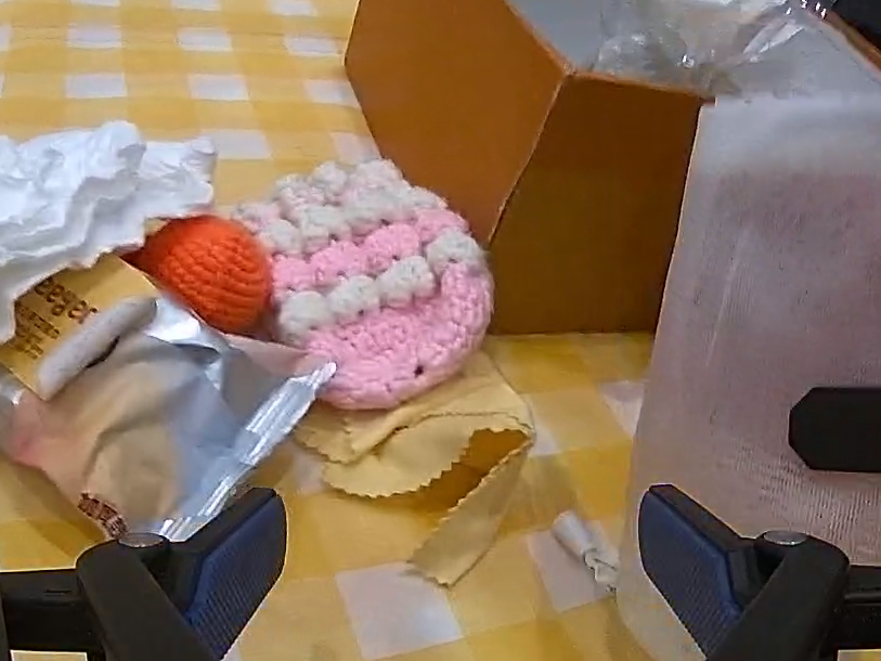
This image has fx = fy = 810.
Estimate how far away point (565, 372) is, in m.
0.32
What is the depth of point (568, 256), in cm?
30.0
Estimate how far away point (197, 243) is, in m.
0.24
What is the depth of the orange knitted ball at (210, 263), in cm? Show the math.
True span ≈ 4.1 cm
Endpoints: (164, 226), (266, 308)
Apparent span = √((266 - 164)² + (308 - 226)²) = 131 px
Depth = focal length × true span / apparent span = 810 × 4.1 / 131 = 25.4 cm
